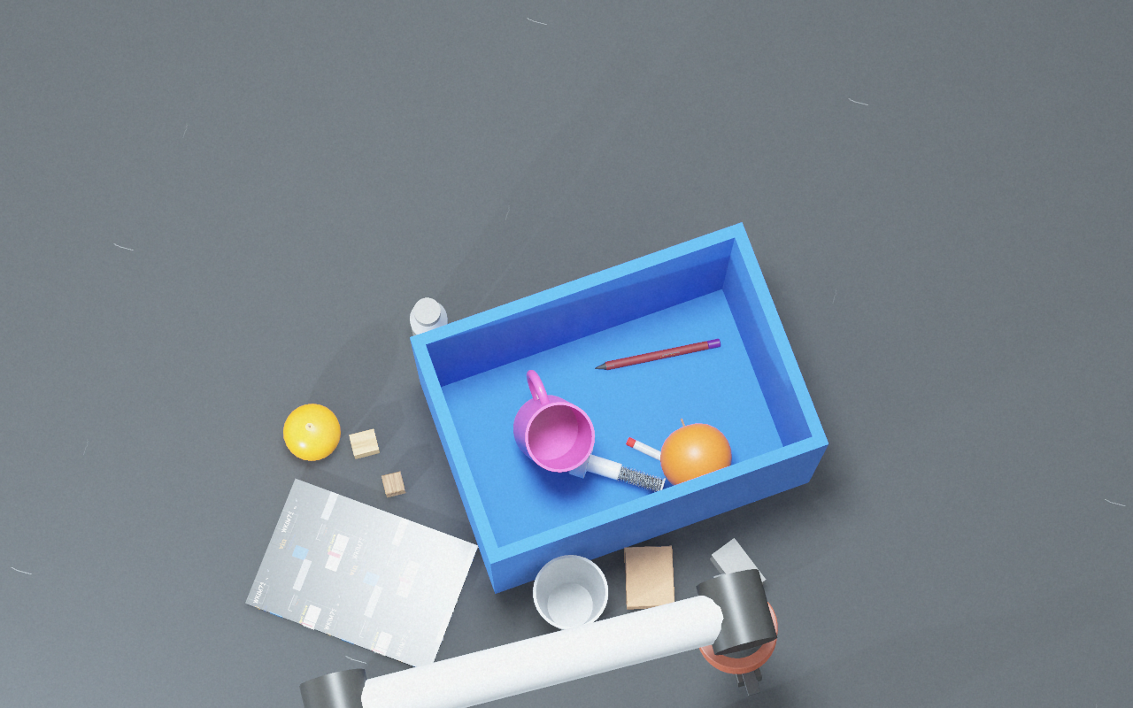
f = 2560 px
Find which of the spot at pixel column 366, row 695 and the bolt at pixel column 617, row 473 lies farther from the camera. the bolt at pixel column 617, row 473
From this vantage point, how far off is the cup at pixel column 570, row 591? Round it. 2.9 meters
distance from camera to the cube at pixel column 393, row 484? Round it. 2.9 meters
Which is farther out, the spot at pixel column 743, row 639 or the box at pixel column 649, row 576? the box at pixel column 649, row 576
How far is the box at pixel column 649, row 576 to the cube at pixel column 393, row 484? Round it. 0.3 meters
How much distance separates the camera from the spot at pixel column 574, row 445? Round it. 2.9 meters
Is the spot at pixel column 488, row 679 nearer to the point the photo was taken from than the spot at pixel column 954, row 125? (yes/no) yes
